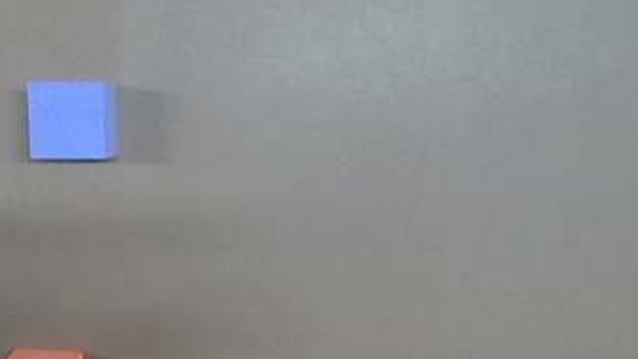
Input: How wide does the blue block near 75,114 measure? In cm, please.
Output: 6.7
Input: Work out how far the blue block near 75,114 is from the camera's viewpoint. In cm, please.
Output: 56.9
